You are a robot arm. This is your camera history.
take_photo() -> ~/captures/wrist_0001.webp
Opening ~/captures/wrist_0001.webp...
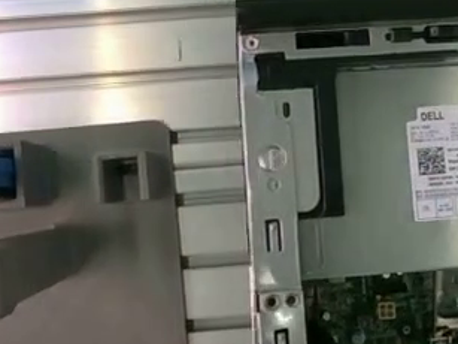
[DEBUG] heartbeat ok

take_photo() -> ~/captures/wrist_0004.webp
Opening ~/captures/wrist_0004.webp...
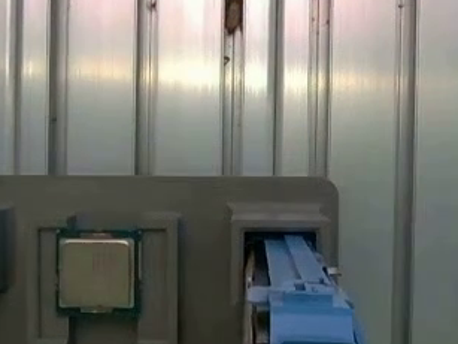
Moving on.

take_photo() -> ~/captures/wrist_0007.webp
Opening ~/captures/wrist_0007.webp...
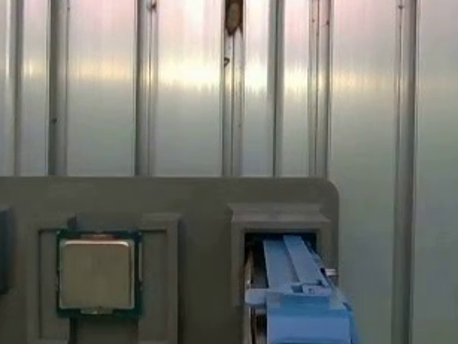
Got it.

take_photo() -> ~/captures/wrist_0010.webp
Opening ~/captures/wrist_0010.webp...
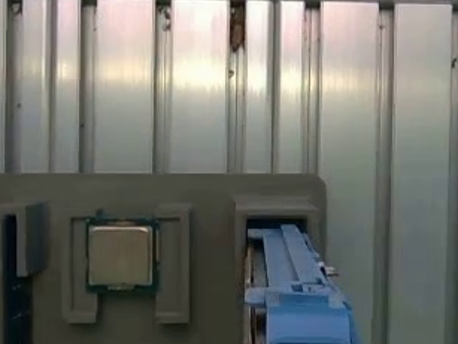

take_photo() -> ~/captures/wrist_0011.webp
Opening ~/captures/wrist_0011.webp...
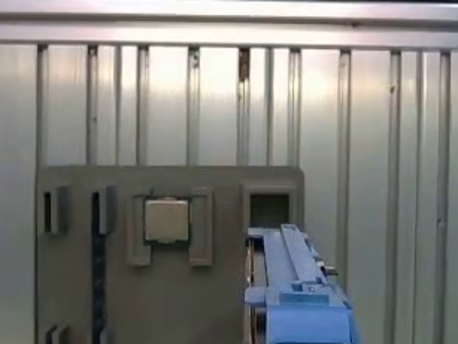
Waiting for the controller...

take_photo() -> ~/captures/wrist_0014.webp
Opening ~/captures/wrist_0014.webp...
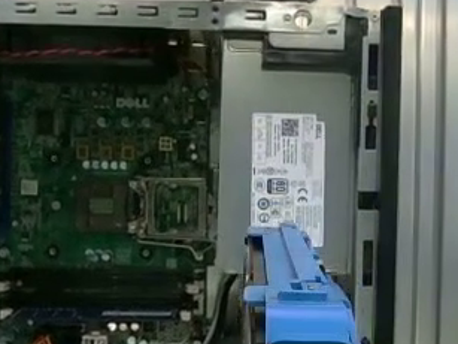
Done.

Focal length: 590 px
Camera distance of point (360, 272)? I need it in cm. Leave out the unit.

34

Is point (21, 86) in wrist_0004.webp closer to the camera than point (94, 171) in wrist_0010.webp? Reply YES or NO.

YES

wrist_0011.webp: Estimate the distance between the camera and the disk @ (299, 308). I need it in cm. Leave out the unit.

13

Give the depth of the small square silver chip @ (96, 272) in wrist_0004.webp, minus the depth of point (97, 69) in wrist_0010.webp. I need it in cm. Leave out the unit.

-7

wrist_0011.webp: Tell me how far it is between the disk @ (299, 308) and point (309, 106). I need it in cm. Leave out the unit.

35

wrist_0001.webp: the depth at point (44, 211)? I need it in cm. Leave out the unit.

37

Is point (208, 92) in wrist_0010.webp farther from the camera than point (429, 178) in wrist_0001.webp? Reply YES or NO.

YES

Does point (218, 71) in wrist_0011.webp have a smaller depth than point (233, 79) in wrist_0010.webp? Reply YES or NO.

NO

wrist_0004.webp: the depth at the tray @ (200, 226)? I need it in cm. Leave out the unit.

27

